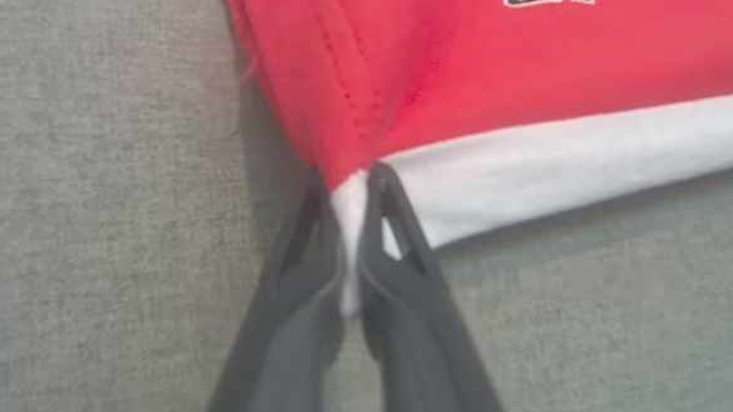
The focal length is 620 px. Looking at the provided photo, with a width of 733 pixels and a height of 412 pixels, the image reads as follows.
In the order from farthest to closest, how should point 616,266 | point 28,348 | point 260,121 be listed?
point 616,266
point 260,121
point 28,348

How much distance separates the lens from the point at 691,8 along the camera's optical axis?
0.17 metres

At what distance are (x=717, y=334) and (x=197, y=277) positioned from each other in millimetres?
125

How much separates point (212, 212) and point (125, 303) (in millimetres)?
22

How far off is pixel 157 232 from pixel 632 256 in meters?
0.11

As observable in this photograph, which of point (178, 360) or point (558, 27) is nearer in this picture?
point (178, 360)

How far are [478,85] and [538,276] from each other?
0.149 ft

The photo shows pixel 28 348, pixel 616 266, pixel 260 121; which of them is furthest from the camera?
pixel 616 266

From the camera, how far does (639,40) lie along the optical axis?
0.16m

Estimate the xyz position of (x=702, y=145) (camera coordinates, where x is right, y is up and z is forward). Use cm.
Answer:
(8.4, 1.5, 15.7)

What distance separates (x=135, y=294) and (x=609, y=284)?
0.345 feet

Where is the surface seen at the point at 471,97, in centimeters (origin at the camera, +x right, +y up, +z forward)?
(2.3, 2.4, 13.6)

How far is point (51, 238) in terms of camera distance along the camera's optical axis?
11.4 centimetres

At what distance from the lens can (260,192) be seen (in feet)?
0.43

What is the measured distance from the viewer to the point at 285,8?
127mm

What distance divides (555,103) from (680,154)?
0.04 meters

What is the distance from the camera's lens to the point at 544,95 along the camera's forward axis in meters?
0.14

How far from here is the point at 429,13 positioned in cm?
13.5

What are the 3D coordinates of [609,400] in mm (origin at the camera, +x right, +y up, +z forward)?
(53, -42, 146)

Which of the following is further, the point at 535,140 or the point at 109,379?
the point at 535,140

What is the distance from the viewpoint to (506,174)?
13.4 cm

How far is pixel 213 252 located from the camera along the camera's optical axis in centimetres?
12.3

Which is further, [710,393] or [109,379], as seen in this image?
[710,393]
